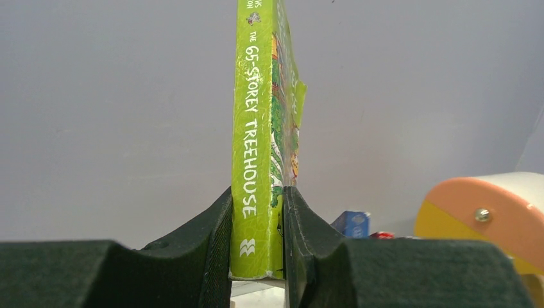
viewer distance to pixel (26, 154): 14 in.
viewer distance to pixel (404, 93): 20 in.
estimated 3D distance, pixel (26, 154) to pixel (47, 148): 1 in.
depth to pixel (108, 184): 16 in.
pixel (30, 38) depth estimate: 12 in.
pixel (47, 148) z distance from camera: 14 in.
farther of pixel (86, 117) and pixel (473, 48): Pixel (473, 48).
